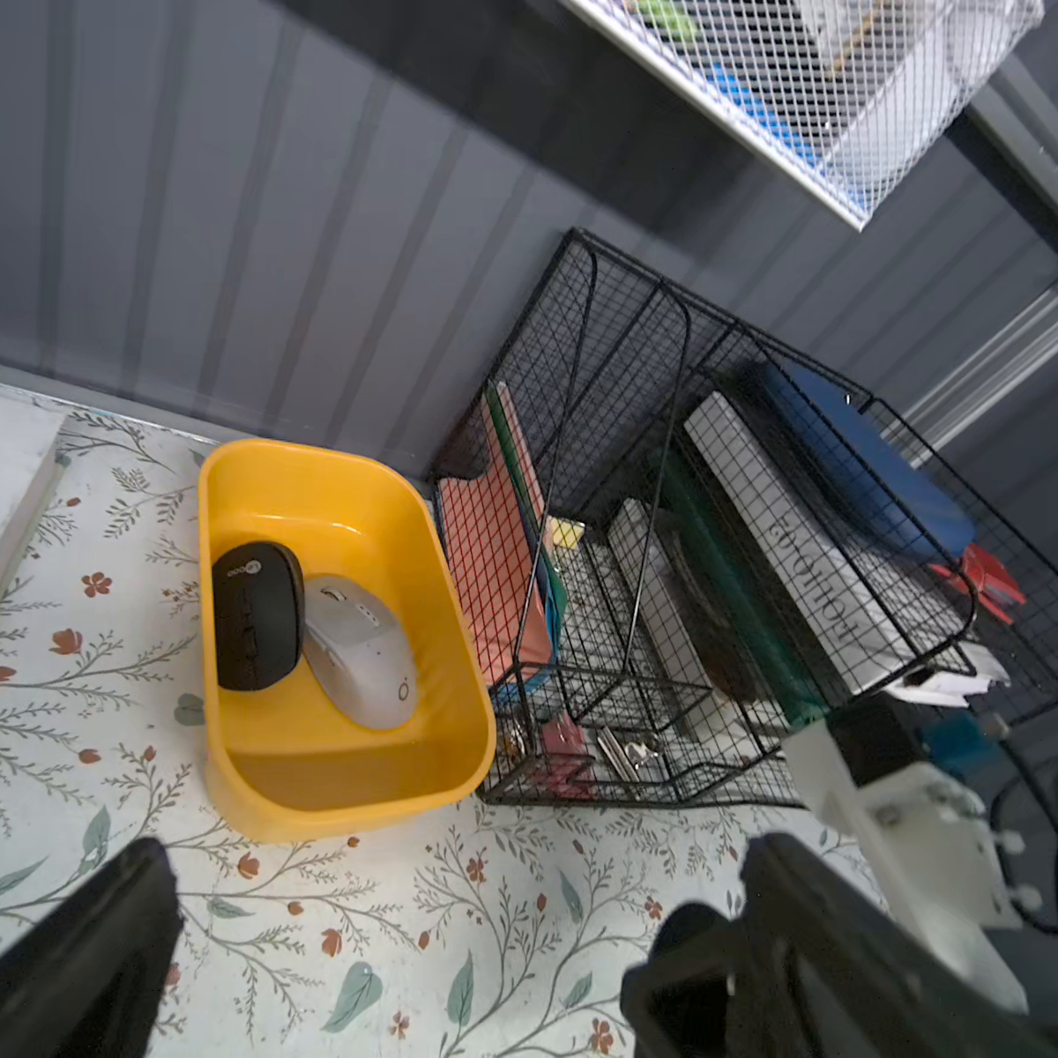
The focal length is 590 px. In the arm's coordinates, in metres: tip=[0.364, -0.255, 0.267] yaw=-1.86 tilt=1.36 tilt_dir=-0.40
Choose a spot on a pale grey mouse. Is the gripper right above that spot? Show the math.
Pale grey mouse: at (365, 655)
Spot straight below the gripper: below the picture
Offset right in the picture ≈ 0.040 m
Offset up in the picture ≈ 0.195 m
Picture right, in the arm's axes = (cos(yaw), sin(yaw)) = (cos(-1.86), sin(-1.86)) = (-0.285, -0.958)
Picture up, in the arm's axes = (-sin(yaw), cos(yaw)) = (0.958, -0.285)
Move = offset right × picture right + offset up × picture up = 0.040 × (-0.285, -0.958) + 0.195 × (0.958, -0.285) = (0.175, -0.094) m
Goal = tip + move = (0.364, -0.255) + (0.175, -0.094) = (0.539, -0.349) m
Distance to move = √(0.175² + (-0.094)²) = 0.199 m
Lined up (within 0.02 m)? 0.199 ≥ 0.02, so no
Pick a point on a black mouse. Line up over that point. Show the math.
Black mouse: at (254, 619)
Spot straight below the gripper: below the picture
Offset right in the picture ≈ -0.030 m
Offset up in the picture ≈ 0.192 m
Picture right, in the arm's axes = (cos(yaw), sin(yaw)) = (cos(-1.86), sin(-1.86)) = (-0.285, -0.958)
Picture up, in the arm's axes = (-sin(yaw), cos(yaw)) = (0.958, -0.285)
Move = offset right × picture right + offset up × picture up = -0.030 × (-0.285, -0.958) + 0.192 × (0.958, -0.285) = (0.192, -0.026) m
Goal = tip + move = (0.364, -0.255) + (0.192, -0.026) = (0.556, -0.281) m
Distance to move = √(0.192² + (-0.026)²) = 0.194 m
Already lined up (within 0.02 m)? 0.194 ≥ 0.02, so no
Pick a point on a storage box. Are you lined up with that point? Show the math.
Storage box: at (340, 769)
Spot straight below the gripper: below the picture
Offset right in the picture ≈ 0.044 m
Offset up in the picture ≈ 0.143 m
Picture right, in the arm's axes = (cos(yaw), sin(yaw)) = (cos(-1.86), sin(-1.86)) = (-0.285, -0.958)
Picture up, in the arm's axes = (-sin(yaw), cos(yaw)) = (0.958, -0.285)
Move = offset right × picture right + offset up × picture up = 0.044 × (-0.285, -0.958) + 0.143 × (0.958, -0.285) = (0.124, -0.083) m
Goal = tip + move = (0.364, -0.255) + (0.124, -0.083) = (0.488, -0.338) m
Distance to move = √(0.124² + (-0.083)²) = 0.149 m
Lined up (within 0.02 m)? 0.149 ≥ 0.02, so no
